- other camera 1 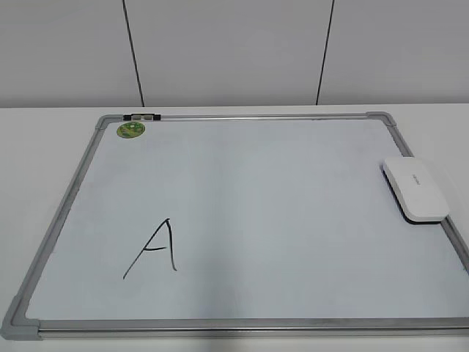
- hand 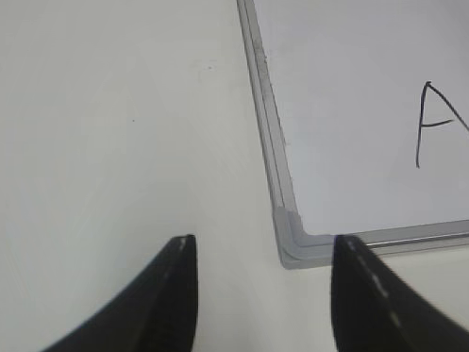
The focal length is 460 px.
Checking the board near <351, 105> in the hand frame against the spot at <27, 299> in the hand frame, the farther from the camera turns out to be the board near <351, 105> in the hand frame.
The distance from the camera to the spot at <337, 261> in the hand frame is 0.111 metres.
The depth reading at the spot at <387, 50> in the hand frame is 0.489 metres.
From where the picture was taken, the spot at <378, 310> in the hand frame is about 0.084 metres away.
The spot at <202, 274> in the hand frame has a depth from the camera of 0.363 metres.
